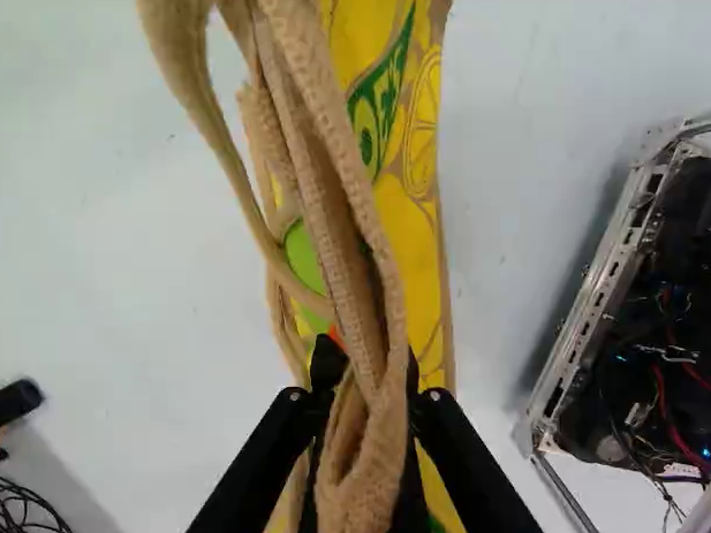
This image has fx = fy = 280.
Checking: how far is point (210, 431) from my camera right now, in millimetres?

560 millimetres

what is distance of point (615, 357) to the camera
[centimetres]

39.1 centimetres

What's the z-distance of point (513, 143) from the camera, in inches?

18.0 inches

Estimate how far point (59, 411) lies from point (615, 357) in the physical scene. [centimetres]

105.8 centimetres

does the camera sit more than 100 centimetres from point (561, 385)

Nope

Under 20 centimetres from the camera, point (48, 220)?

Nope

